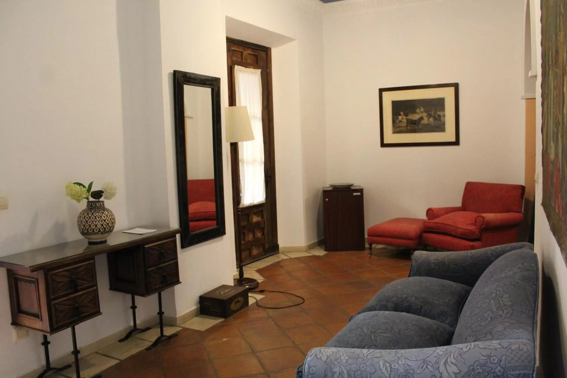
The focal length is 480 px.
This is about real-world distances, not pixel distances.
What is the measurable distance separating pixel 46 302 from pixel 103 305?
2.96 ft

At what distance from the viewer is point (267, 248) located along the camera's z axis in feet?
21.1

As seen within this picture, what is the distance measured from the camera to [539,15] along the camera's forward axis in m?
2.47

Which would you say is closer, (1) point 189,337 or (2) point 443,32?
(1) point 189,337

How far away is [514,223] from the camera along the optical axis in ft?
18.1

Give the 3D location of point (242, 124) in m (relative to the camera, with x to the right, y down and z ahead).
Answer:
(-0.40, -0.63, 4.71)

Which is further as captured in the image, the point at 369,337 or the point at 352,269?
the point at 352,269

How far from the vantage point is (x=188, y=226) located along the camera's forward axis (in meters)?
4.14

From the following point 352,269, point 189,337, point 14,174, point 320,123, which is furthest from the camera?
point 320,123

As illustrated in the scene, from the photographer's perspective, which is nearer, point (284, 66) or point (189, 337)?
point (189, 337)

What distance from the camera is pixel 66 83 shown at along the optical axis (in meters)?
3.40

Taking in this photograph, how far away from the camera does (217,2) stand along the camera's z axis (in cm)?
449

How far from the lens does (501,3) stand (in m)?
6.13

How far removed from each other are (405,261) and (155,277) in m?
3.42

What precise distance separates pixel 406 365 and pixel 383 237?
4691 mm

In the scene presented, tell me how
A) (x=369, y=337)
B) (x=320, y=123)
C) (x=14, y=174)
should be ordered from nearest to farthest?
(x=369, y=337)
(x=14, y=174)
(x=320, y=123)

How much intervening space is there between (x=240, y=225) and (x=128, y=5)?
2677 mm

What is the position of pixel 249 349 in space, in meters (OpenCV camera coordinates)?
(-0.25, 1.19, 3.55)

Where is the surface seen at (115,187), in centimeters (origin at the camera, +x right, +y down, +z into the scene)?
(-120, -1, 342)

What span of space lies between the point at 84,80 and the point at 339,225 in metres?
3.97

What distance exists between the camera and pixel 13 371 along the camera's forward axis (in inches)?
119

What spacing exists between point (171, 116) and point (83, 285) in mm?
1575

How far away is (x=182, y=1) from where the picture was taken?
4.07m
